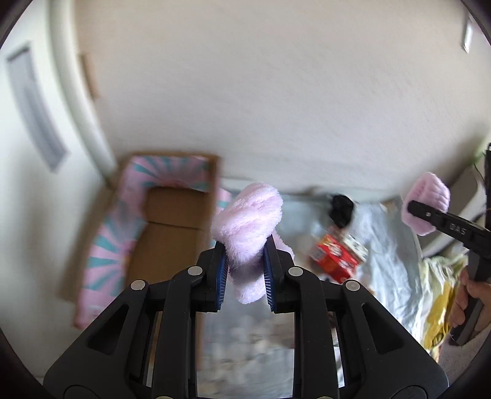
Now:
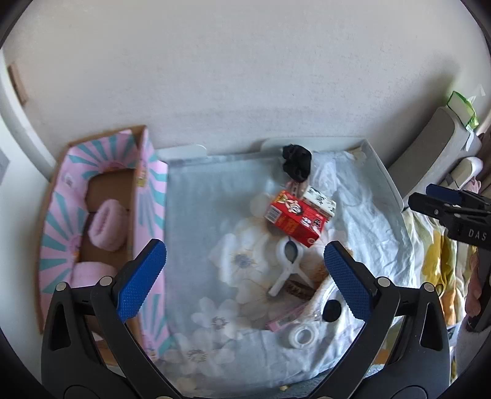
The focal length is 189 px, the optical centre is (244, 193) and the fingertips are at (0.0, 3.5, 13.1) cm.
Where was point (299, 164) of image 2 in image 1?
[343, 213]
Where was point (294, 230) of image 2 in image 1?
[333, 269]
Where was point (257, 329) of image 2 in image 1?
[286, 347]
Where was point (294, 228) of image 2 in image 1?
[333, 268]
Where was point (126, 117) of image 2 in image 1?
[203, 144]
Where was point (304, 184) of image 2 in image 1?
[343, 230]
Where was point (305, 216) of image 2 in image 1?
[342, 259]
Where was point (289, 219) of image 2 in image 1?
[330, 260]
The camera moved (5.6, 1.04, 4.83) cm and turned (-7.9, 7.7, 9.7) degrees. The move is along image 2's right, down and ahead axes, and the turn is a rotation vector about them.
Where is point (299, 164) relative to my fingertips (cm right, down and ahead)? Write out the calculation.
Same point in image 1: (343, 213)
Lens distortion: too large to triangulate
Depth by eye ≈ 32.2 cm
Right of the camera ≈ 9.7 cm
Down from the camera ≈ -5.2 cm
From the fingertips = (right, down, depth) - fingertips = (9.7, -5.2, 32.2) - (0.0, 3.5, 13.1) = (9.7, -8.7, 19.1) cm
Is that point where the fingertips would close? no
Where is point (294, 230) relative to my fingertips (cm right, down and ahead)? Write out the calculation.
Same point in image 1: (333, 269)
Lens distortion: too large to triangulate
Depth by eye ≈ 27.1 cm
Right of the camera ≈ 7.4 cm
Down from the camera ≈ 5.5 cm
From the fingertips = (right, down, depth) - fingertips = (7.4, 5.5, 27.1) - (0.0, 3.5, 13.1) = (7.4, 2.0, 14.0) cm
Is that point where the fingertips would close? no
